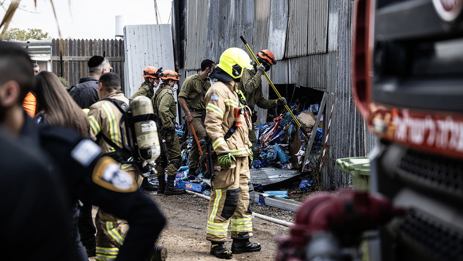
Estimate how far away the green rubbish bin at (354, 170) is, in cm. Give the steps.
Edge pixels: (336, 164), (370, 164)
Real size ≈ 20.1 cm
Size in pixels = 370 − 336 = 34 px
Focal length ≈ 990 px
Distance = focal length × real size ÷ size in pixels = 990 × 20.1 ÷ 34 = 585.3 cm
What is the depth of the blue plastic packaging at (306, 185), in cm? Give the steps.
Edge pixels: (305, 178), (305, 192)
Real size ≈ 24.5 cm
Size in pixels = 192 − 178 = 14 px
Distance = focal length × real size ÷ size in pixels = 990 × 24.5 ÷ 14 = 1732.5 cm
